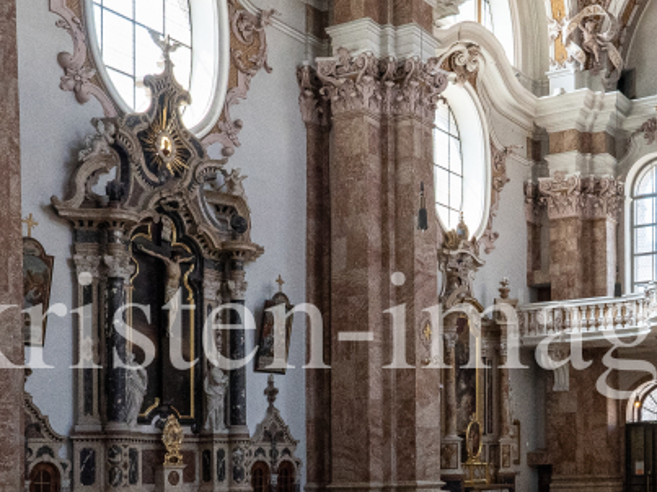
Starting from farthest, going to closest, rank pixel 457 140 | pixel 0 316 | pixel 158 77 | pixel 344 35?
pixel 457 140, pixel 344 35, pixel 158 77, pixel 0 316

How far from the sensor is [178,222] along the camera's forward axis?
15592 millimetres

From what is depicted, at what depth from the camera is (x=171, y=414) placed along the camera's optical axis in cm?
1507

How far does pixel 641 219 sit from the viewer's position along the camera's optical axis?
2575 cm

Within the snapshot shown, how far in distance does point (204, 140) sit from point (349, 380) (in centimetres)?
408

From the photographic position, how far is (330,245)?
1824 centimetres

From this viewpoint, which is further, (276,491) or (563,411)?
(563,411)

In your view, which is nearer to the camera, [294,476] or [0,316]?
[0,316]

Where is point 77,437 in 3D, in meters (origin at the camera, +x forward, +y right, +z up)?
(13.95, -2.88, -2.24)

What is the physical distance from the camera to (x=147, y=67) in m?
16.3

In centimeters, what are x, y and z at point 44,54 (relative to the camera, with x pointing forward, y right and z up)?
(1444, -324, 220)

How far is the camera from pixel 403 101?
18.1 meters

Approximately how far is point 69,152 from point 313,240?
186 inches

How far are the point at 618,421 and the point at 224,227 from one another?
40.0 ft

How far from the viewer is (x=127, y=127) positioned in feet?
49.6

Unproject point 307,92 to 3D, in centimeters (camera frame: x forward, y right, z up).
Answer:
(1836, -29, 235)

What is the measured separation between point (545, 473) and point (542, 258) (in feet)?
15.5

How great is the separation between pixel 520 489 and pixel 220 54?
1155 cm

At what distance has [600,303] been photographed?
2280 centimetres

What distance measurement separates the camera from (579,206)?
81.8 ft

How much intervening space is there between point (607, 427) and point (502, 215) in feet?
16.7

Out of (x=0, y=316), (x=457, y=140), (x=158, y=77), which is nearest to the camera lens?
(x=0, y=316)

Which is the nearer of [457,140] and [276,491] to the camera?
[276,491]
